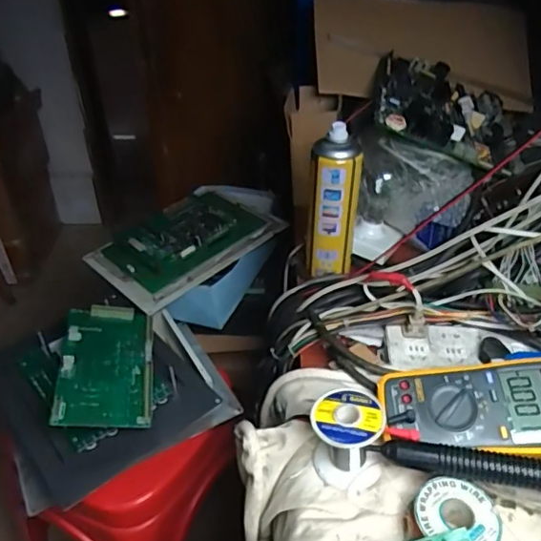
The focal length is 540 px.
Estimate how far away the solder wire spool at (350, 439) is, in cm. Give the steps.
Opposite edges: (346, 388), (346, 490)
Physical span ≈ 9.3 cm
Span in the image = 490 − 388 = 102 px
Depth = focal length × physical span ÷ span in the image = 540 × 9.3 ÷ 102 = 49.2 cm
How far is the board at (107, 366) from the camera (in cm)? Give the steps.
Opposite edges: (103, 305), (103, 428)
Physical span ≈ 16.8 cm
Span in the image = 428 − 305 = 123 px
Depth = focal length × physical span ÷ span in the image = 540 × 16.8 ÷ 123 = 73.8 cm
